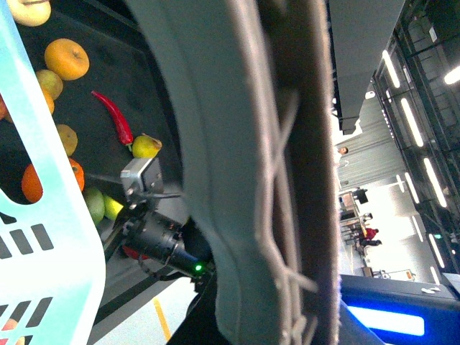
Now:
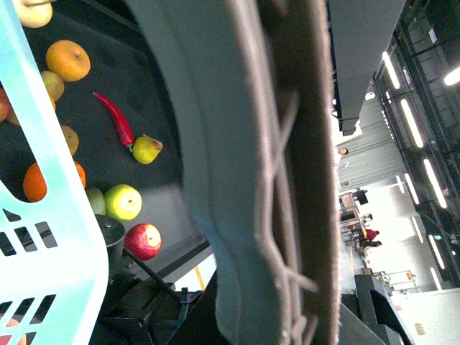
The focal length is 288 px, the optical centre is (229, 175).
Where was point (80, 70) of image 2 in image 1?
[79, 68]
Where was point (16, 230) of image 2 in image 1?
[11, 232]
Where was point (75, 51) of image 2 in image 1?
[74, 49]
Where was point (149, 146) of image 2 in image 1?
[149, 145]
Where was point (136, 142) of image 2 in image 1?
[136, 141]
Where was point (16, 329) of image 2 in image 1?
[13, 332]
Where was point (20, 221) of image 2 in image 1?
[15, 223]
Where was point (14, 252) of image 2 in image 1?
[9, 255]
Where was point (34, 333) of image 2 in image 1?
[31, 336]
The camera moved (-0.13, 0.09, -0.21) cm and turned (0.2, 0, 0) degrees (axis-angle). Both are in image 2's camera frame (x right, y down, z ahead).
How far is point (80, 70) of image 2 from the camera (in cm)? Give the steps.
In image 1: (79, 68)
Lens distortion: small
Corrected for the turn = (79, 68) rotated by (-0.2, 0, 0) degrees = (79, 69)
Disparity in x = 79 - 80 = -1 px, too small to triangulate
Depth by eye ~ 59.1 cm
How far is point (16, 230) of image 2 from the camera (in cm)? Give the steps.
In image 1: (11, 232)
Lens distortion: small
Corrected for the turn = (11, 232) rotated by (-0.2, 0, 0) degrees = (11, 233)
Disparity in x = 11 - 16 = -5 px, too small to triangulate
Depth by eye ~ 22.9 cm
